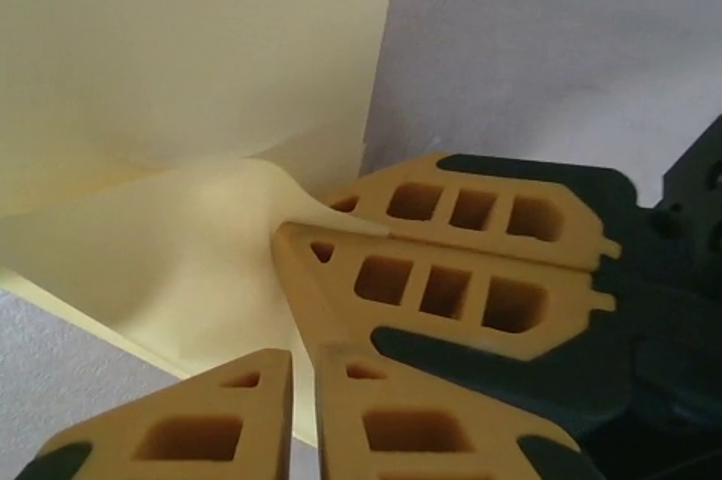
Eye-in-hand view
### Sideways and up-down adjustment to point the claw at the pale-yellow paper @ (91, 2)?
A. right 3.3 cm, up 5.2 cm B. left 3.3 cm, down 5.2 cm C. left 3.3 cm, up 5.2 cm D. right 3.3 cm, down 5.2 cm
C. left 3.3 cm, up 5.2 cm

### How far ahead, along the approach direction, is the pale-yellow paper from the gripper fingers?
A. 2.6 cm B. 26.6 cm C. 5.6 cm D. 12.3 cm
A. 2.6 cm

